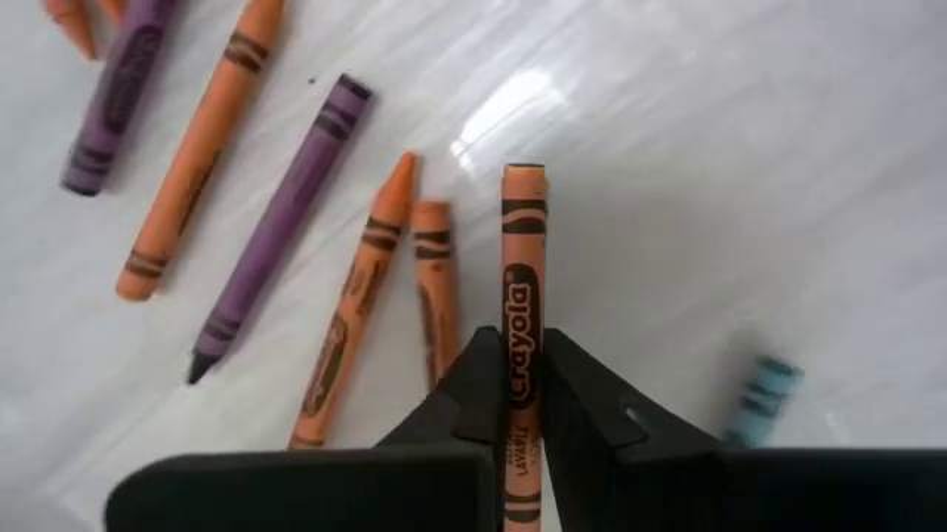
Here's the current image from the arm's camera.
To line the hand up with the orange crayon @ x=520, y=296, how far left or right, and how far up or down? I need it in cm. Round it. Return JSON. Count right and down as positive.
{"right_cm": 0, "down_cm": -2}

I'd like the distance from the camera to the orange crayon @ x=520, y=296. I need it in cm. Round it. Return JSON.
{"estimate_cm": 9}

